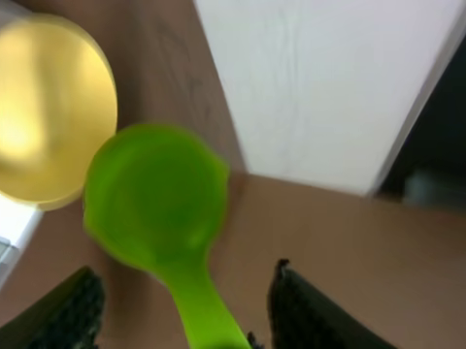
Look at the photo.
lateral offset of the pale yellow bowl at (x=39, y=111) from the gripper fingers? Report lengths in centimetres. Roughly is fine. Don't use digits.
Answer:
left: eleven centimetres
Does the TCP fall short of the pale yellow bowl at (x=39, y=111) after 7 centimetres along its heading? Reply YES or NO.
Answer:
YES
